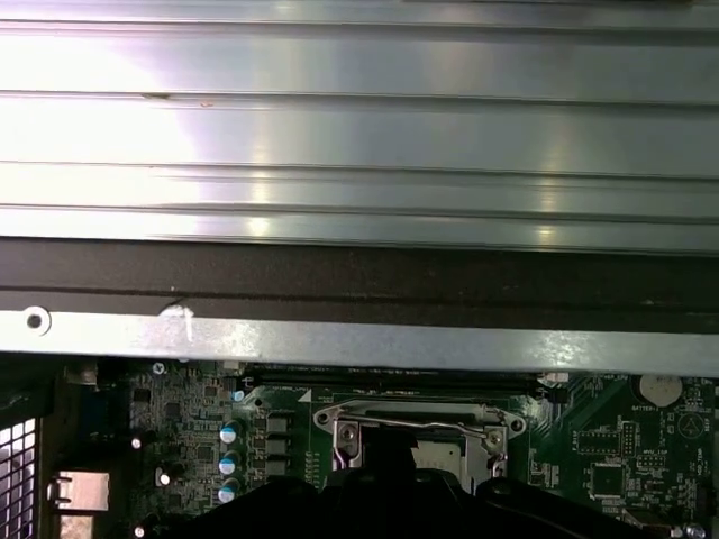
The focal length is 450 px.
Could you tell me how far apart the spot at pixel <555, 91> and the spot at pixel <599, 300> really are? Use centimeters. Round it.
About 21 cm.

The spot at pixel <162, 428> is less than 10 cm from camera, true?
Nope.

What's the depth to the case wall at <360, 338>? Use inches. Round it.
About 3 in.

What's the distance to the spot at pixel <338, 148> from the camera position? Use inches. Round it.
About 9 in.

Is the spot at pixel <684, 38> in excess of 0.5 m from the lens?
Nope.

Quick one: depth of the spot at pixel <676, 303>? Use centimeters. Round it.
About 7 cm.

